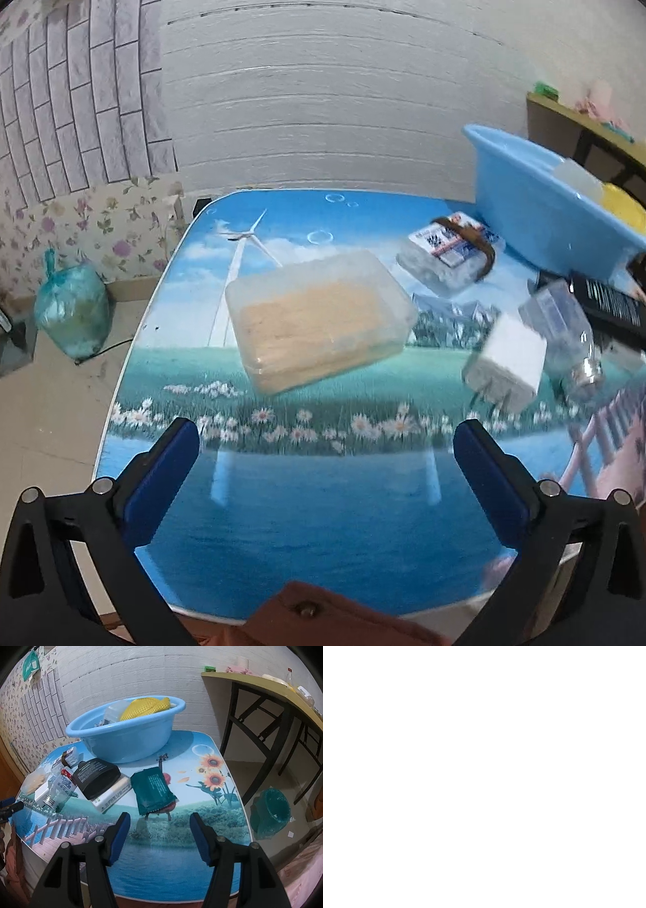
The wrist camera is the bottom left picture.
> Grasp planning: width of the green sachet near (153, 793) in centimetres? Tell me briefly.
The green sachet near (153, 793) is roughly 4.7 cm across.
> Distance of the white tube near (113, 795) from the lens in centimetres? Tell me briefly.
The distance between the lens and the white tube near (113, 795) is 16.0 cm.
